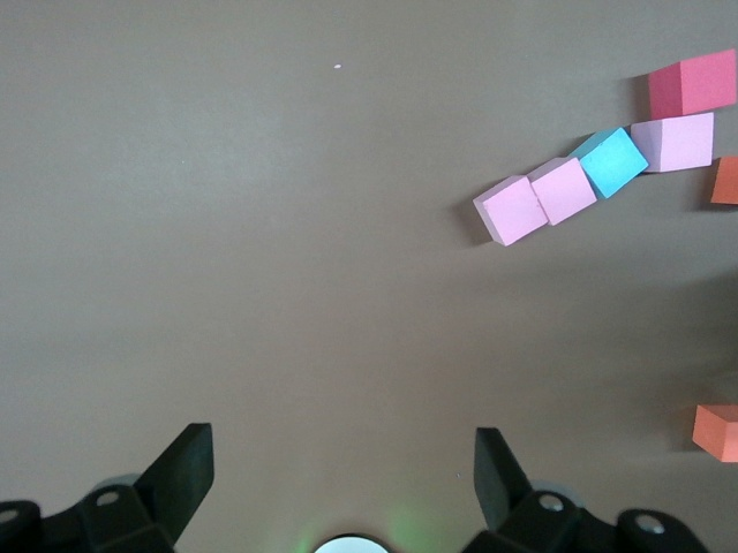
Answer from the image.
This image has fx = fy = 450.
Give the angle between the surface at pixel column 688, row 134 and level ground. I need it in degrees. about 1°
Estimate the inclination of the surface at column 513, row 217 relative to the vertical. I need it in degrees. about 89°
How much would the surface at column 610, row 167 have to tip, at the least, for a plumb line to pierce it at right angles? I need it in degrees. about 0°
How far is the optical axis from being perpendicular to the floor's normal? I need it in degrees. about 77°
